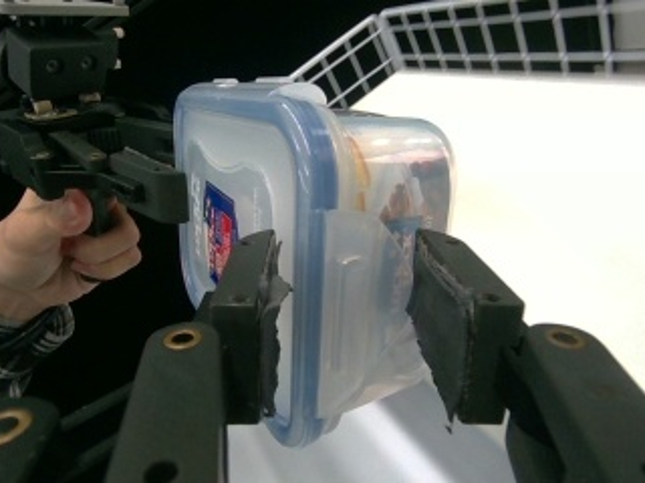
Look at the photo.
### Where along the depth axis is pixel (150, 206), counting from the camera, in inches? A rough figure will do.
7

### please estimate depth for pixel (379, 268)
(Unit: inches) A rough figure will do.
4

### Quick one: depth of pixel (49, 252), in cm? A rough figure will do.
24

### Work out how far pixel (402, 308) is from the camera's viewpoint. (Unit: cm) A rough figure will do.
12

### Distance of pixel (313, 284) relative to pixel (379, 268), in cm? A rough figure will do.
2

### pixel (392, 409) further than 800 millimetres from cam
no

